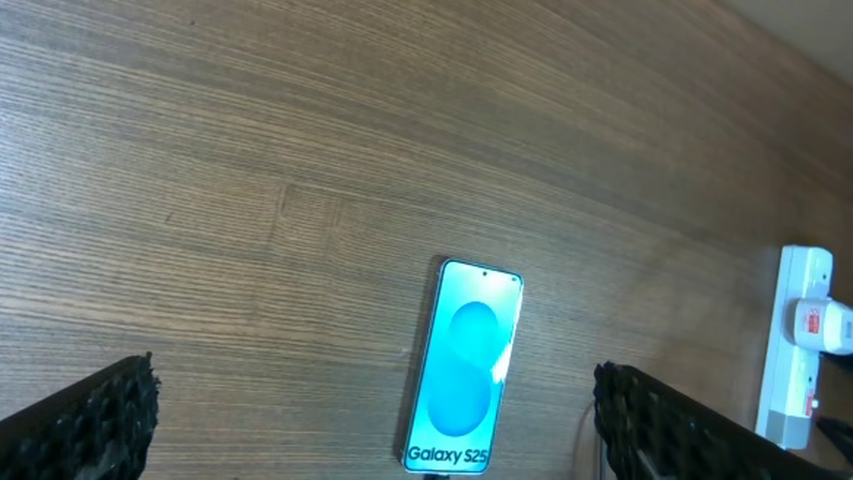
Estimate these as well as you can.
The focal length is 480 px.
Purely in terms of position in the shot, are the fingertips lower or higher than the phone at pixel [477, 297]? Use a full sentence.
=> The fingertips are lower in the shot.
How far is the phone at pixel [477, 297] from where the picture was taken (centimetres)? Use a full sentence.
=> The phone at pixel [477, 297] appears at a camera distance of 34cm.
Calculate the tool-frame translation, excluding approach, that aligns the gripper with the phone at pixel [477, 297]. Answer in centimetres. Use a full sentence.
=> The sideways and vertical offset from the gripper's axis to the phone at pixel [477, 297] is 7cm right and 13cm down.
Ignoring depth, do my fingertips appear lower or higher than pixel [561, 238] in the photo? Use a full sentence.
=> The fingertips are lower in the photo.
